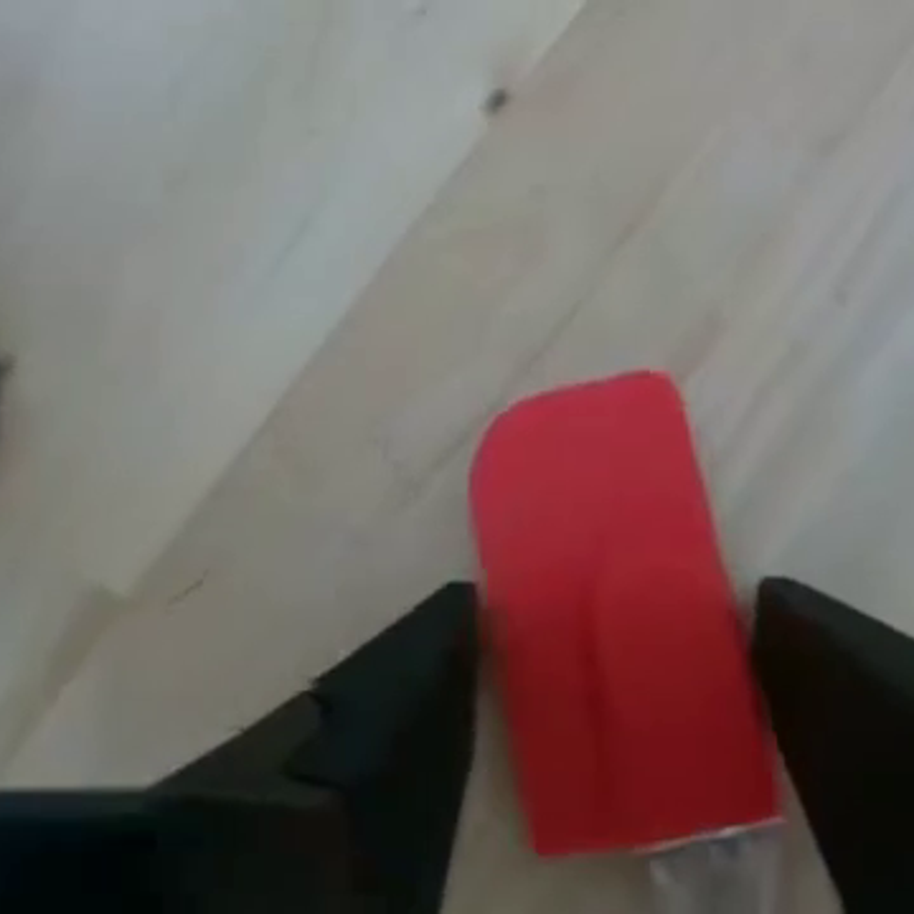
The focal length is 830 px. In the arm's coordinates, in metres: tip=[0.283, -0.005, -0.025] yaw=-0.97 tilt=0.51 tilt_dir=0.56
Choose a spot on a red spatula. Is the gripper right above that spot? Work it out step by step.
Red spatula: at (633, 699)
Spot straight below the gripper: (610, 608)
Offset right in the picture: about 0.000 m
Offset up in the picture: about -0.010 m
Picture right, in the arm's axes = (cos(yaw), sin(yaw)) = (cos(-0.97), sin(-0.97)) = (0.565, -0.825)
Picture up, in the arm's axes = (-sin(yaw), cos(yaw)) = (0.825, 0.565)
Move = offset right * picture right + offset up * picture up = 0.000 * (0.565, -0.825) + (-0.010) * (0.825, 0.565) = (-0.008, -0.006) m
Target = tip + move = (0.283, -0.005) + (-0.008, -0.006) = (0.275, -0.011) m
Length of the move = sqrt((-0.008)^2 + (-0.006)^2) = 0.010 m
Lined up (within 0.02 m)? 0.010 < 0.02, so yes
